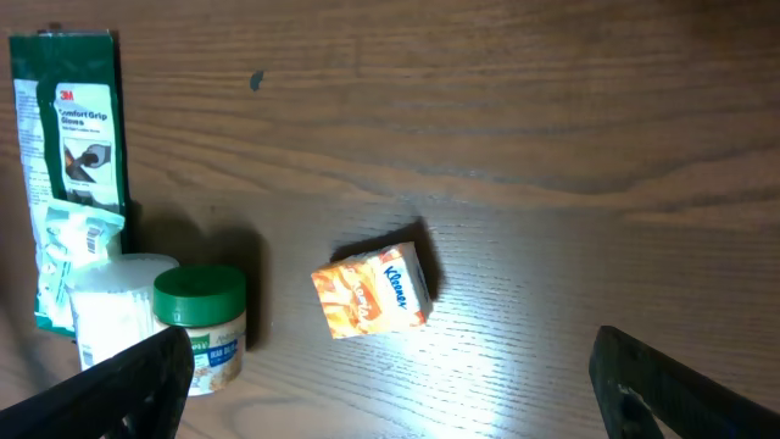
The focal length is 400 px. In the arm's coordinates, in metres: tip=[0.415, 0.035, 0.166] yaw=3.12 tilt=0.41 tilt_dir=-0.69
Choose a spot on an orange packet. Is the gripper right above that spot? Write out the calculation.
Orange packet: pixel (372, 290)
Going straight down, the gripper lands at: (474, 227)
Error right in the picture ~ -0.060 m
Error up in the picture ~ -0.041 m
Picture right, in the arm's axes = (cos(yaw), sin(yaw)) = (cos(3.12), sin(3.12)) = (-1.000, 0.022)
Picture up, in the arm's axes = (-sin(yaw), cos(yaw)) = (-0.022, -1.000)
Move = error right * picture right + error up * picture up = -0.060 * (-1.000, 0.022) + (-0.041) * (-0.022, -1.000) = (0.061, 0.040) m
New position = tip + move = (0.415, 0.035) + (0.061, 0.040) = (0.476, 0.075) m
Length of the move = sqrt(0.061**2 + 0.040**2) = 0.073 m
Lined up (within 0.02 m)? 0.073 >= 0.02, so no
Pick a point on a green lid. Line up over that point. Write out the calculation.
Green lid: pixel (199, 299)
Going straight down, the gripper lands at: (474, 227)
Error right in the picture ~ -0.182 m
Error up in the picture ~ -0.056 m
Picture right, in the arm's axes = (cos(yaw), sin(yaw)) = (cos(3.12), sin(3.12)) = (-1.000, 0.022)
Picture up, in the arm's axes = (-sin(yaw), cos(yaw)) = (-0.022, -1.000)
Move = error right * picture right + error up * picture up = -0.182 * (-1.000, 0.022) + (-0.056) * (-0.022, -1.000) = (0.183, 0.052) m
New position = tip + move = (0.415, 0.035) + (0.183, 0.052) = (0.598, 0.087) m
Length of the move = sqrt(0.183**2 + 0.052**2) = 0.190 m
Already lined up (within 0.02 m)? 0.190 >= 0.02, so no
